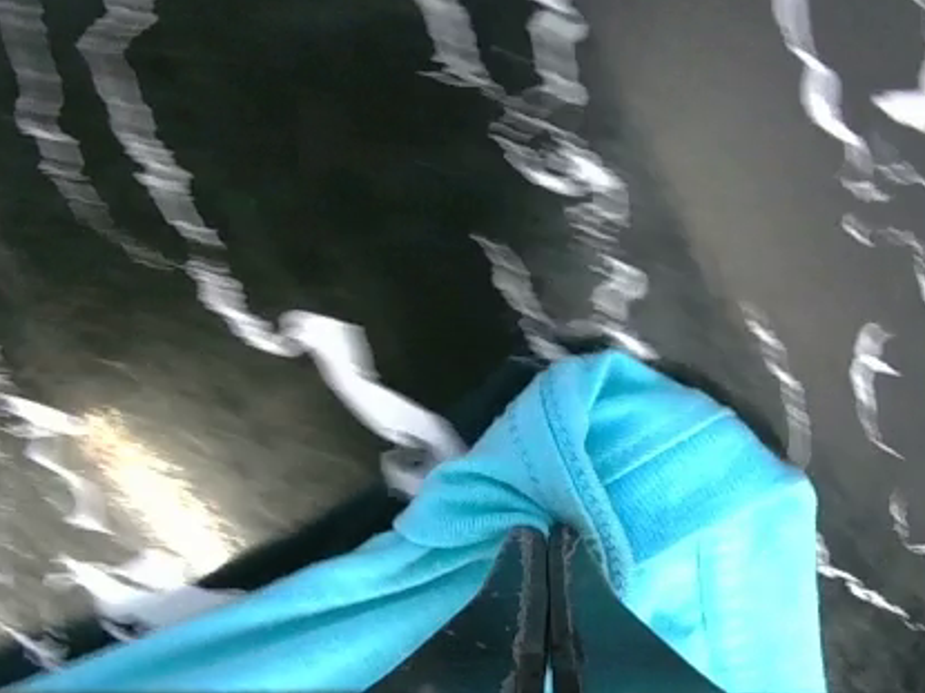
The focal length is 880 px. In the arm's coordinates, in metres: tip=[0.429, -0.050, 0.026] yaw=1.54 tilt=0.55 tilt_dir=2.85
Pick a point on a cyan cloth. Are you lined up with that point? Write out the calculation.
Cyan cloth: pixel (698, 524)
Going straight down, the gripper lands at: (535, 511)
Offset right in the image ≈ 0.029 m
Offset up in the image ≈ -0.001 m
Image right, in the arm's axes = (cos(yaw), sin(yaw)) = (cos(1.54), sin(1.54)) = (0.031, 1.000)
Image up, in the arm's axes = (-sin(yaw), cos(yaw)) = (-1.000, 0.031)
Move = offset right * image right + offset up * image up = 0.029 * (0.031, 1.000) + (-0.001) * (-1.000, 0.031) = (0.002, 0.029) m
Goal = tip + move = (0.429, -0.050) + (0.002, 0.029) = (0.431, -0.021) m
Distance to move = sqrt(0.002^2 + 0.029^2) = 0.029 m
Lined up (within 0.02 m)? 0.029 >= 0.02, so no
